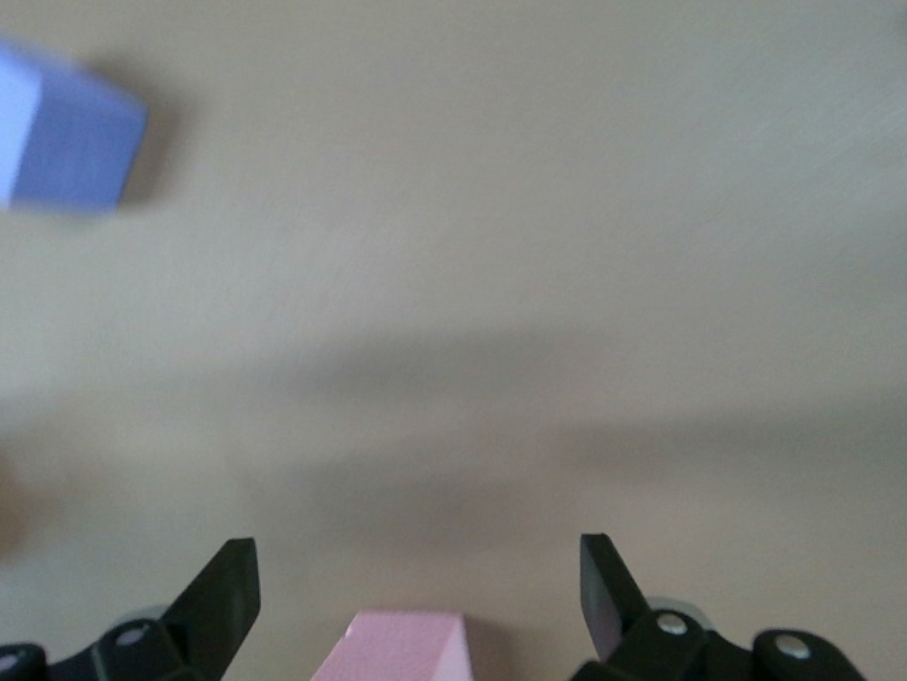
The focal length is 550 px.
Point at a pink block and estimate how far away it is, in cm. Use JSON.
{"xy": [386, 646], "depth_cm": 27.2}
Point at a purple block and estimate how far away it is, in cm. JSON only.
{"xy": [71, 128], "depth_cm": 25.2}
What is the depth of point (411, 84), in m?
0.253
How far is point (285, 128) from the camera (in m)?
0.273
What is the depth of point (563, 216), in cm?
24.5
